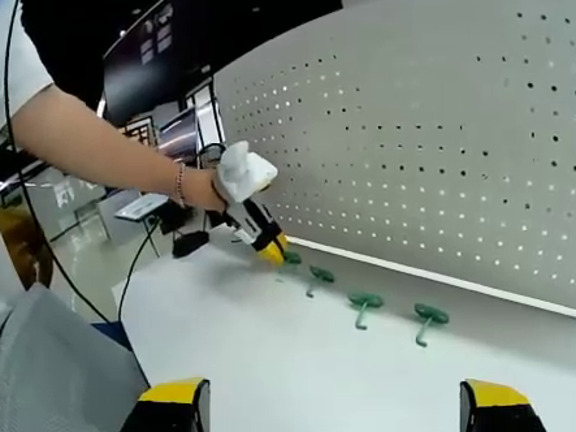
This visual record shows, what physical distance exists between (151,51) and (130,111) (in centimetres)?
23.7

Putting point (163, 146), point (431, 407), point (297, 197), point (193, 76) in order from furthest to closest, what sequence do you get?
point (163, 146)
point (193, 76)
point (297, 197)
point (431, 407)

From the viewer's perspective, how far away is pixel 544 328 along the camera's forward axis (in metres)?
0.19

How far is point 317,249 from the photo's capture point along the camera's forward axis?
0.49m

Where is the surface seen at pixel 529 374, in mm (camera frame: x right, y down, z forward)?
(225, 143, 150)

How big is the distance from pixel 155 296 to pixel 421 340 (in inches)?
18.05

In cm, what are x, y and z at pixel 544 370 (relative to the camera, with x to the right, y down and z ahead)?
(24.2, 14.1, 14.4)

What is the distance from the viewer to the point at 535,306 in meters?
0.22

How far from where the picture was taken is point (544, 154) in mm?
177

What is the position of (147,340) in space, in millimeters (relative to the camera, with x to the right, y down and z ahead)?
(-221, 175, 348)

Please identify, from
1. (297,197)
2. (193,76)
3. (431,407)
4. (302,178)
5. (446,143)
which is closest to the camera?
(431,407)

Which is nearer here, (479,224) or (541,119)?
(541,119)

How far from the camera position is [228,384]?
0.25 metres

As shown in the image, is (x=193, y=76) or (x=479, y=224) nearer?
(x=479, y=224)

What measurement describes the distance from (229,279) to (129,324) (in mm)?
204

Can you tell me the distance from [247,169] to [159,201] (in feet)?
1.77

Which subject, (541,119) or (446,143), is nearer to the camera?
(541,119)

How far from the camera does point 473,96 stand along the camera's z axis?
0.708ft

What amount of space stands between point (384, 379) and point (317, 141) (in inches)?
12.80

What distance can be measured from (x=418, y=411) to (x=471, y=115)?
293 mm

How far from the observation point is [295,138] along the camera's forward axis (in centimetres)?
42.8

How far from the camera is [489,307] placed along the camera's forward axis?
24.9cm

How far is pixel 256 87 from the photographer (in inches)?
17.72
